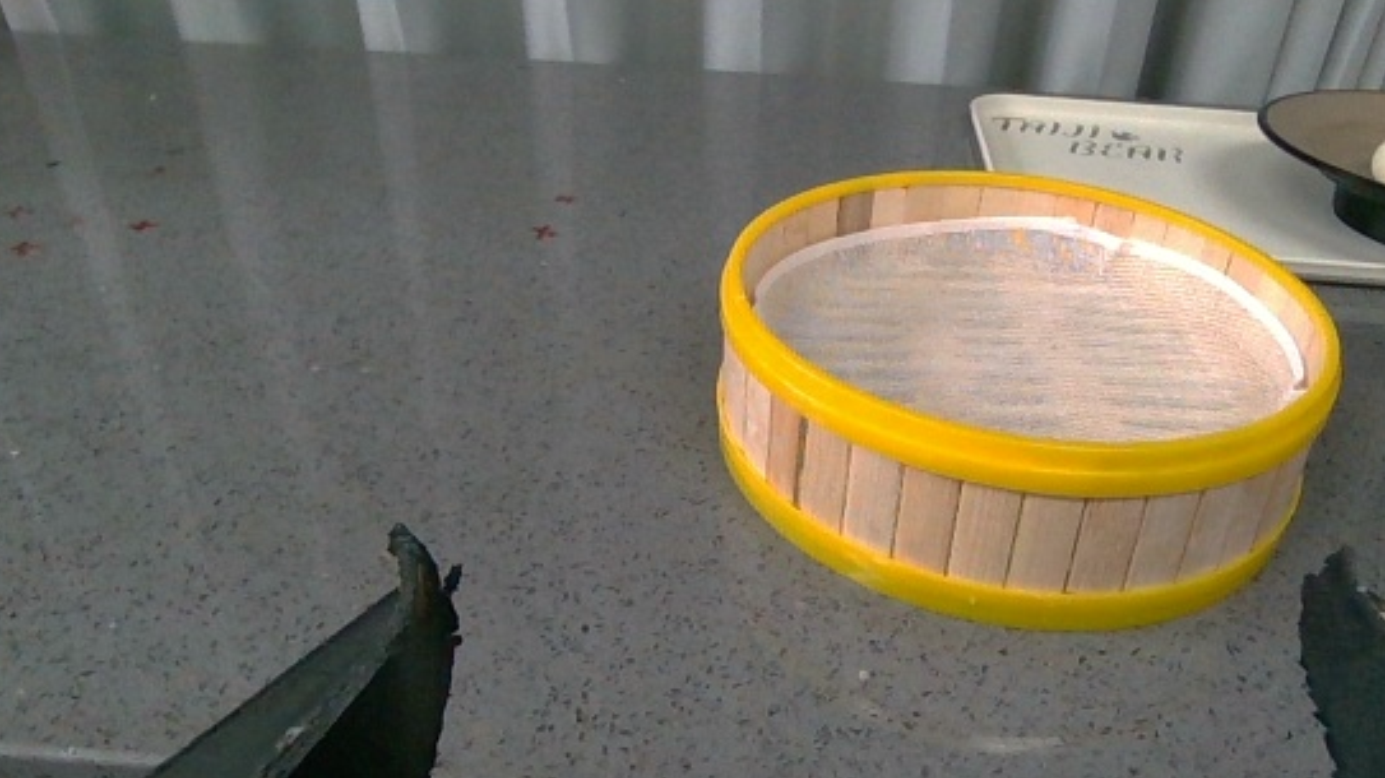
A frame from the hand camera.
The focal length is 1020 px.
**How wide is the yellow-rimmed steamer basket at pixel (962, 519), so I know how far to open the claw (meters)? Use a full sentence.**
In reality, the yellow-rimmed steamer basket at pixel (962, 519) is 0.189 meters wide.

